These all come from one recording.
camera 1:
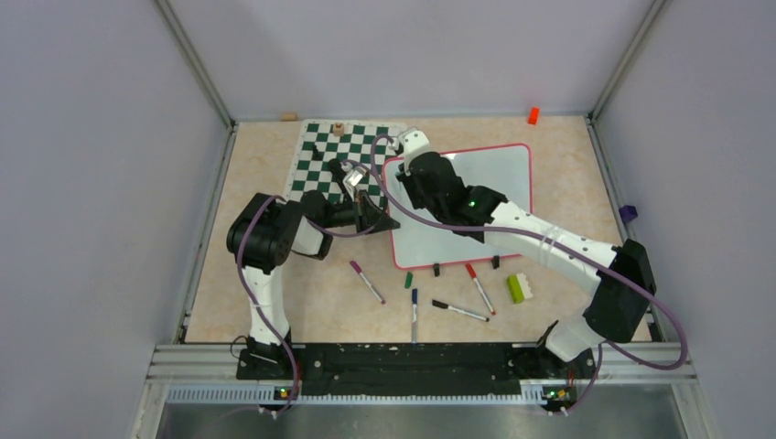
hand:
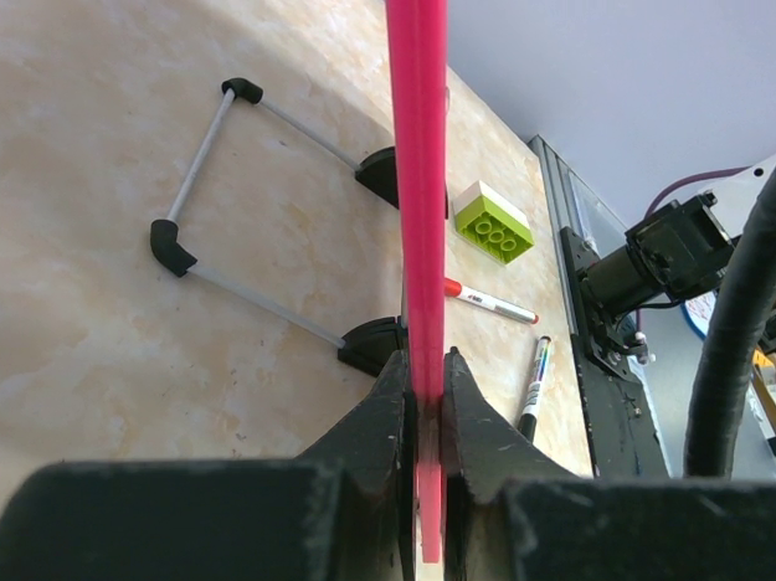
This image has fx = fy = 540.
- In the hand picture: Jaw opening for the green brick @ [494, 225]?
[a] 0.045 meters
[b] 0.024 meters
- [a] 0.045 meters
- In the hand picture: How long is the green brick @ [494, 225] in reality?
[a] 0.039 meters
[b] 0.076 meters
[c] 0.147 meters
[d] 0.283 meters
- [b] 0.076 meters
